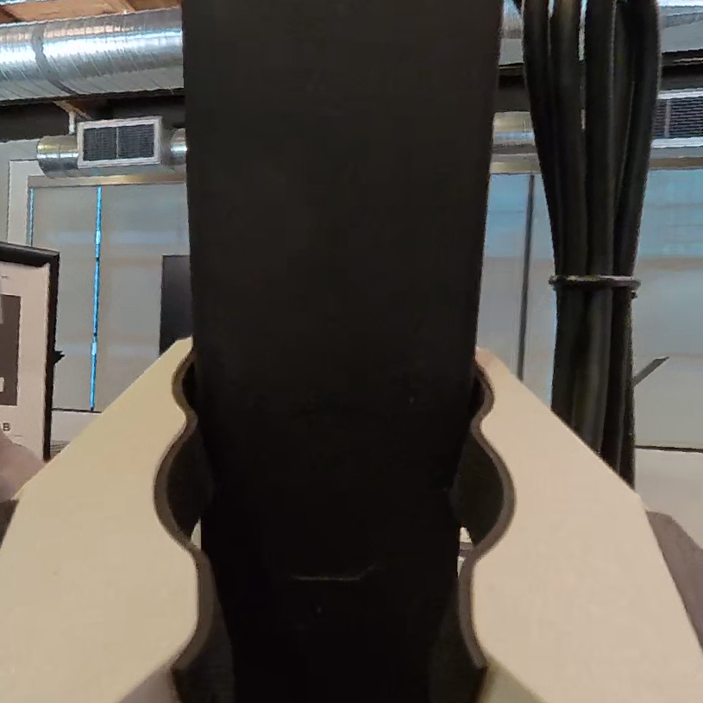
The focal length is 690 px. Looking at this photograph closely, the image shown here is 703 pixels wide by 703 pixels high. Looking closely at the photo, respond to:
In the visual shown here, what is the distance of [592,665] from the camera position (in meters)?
0.07

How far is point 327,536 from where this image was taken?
4.54 inches

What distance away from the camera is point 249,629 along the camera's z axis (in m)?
0.12

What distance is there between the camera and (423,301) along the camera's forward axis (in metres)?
0.11

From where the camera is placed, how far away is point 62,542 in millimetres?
82

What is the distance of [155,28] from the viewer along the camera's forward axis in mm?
3764

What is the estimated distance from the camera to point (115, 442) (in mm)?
101

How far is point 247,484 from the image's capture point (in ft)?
0.37

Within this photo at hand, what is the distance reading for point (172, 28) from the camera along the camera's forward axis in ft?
12.29
